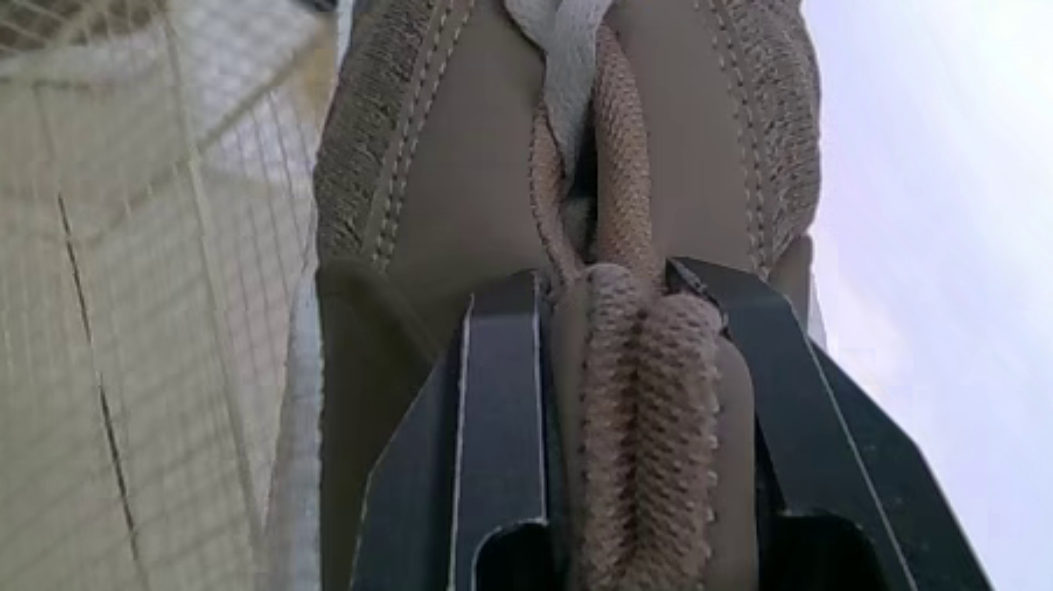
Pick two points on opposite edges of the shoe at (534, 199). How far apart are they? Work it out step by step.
Physical span ≈ 6.1 cm
Endpoints: (318, 199), (816, 199)
Span in pixels = 816 − 318 = 498 px
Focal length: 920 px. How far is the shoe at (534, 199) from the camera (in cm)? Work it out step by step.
Distance from the camera = focal length × physical span / span in pixels = 920 × 6.1 / 498 = 11.3 cm
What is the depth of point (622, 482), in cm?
6.5
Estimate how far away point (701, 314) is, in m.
0.071
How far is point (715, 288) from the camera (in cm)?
8.8
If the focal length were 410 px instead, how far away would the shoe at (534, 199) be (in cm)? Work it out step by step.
Distance from the camera = focal length × physical span / span in pixels = 410 × 6.1 / 498 = 5.0 cm
